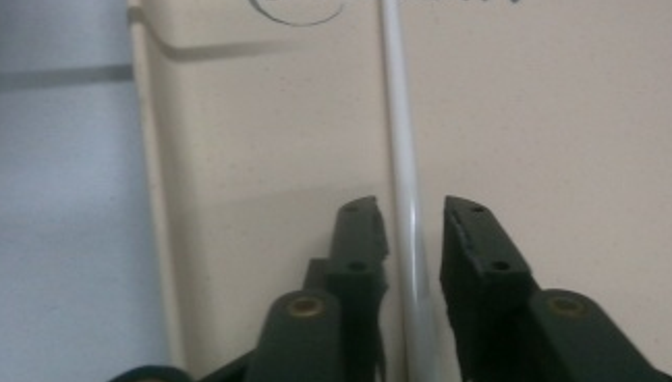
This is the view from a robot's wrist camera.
> The white chopstick at pixel (399, 115) is how far from the surface at (123, 212)? (Unit: cm) Answer in JSON.
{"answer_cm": 6.9}
> I'd like the distance from the camera to the white chopstick at pixel (399, 115). (Unit: cm) Answer in JSON.
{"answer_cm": 11.4}
> What's the depth of the surface at (42, 131) in this frame? (Unit: cm) Answer in JSON.
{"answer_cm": 10.7}
> Tell me the distance between the camera and the surface at (216, 183). (Unit: cm) Answer in JSON.
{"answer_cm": 9.4}
> From this vantage point, how far off is the surface at (598, 88)? (Unit: cm) Answer in JSON.
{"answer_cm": 15.4}
> How far would I have to move to get from the surface at (42, 131) to the surface at (598, 88) in a straight line? (Unit: cm) Answer in JSON.
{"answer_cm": 16.8}
> Tell me the distance between the camera and the surface at (378, 23). (Unit: cm) Answer in JSON.
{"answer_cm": 13.9}
